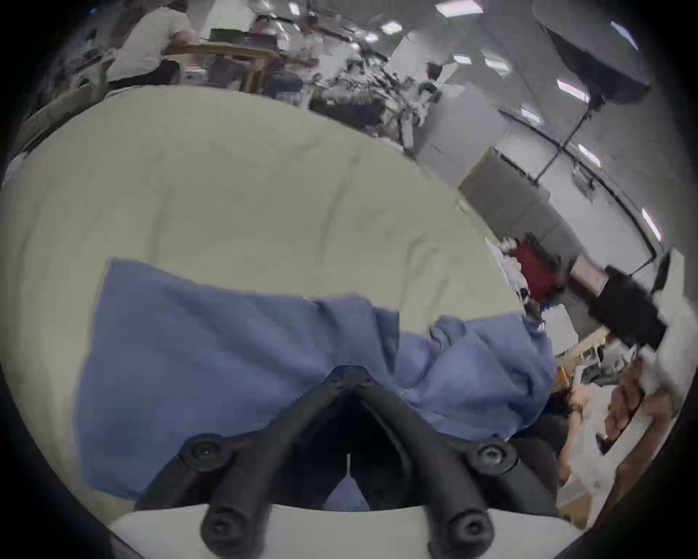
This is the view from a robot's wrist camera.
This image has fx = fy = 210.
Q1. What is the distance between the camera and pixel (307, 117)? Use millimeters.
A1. 580 mm

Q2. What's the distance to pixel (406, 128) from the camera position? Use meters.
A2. 2.016 m

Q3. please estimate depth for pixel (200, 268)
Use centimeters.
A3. 13.6 cm

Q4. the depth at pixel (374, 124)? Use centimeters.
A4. 188.4 cm

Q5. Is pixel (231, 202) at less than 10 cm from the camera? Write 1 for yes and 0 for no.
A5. 0

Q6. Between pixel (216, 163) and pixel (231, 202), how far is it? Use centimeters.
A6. 9.6 cm

